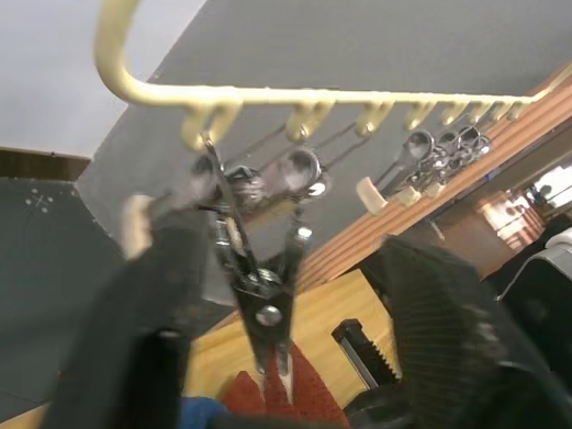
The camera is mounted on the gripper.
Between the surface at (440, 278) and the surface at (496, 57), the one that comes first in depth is the surface at (440, 278).
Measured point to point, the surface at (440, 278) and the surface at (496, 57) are 27.7 in apart.
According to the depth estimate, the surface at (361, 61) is 30.5 in from the camera.
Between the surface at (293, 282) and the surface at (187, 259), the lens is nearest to the surface at (187, 259).
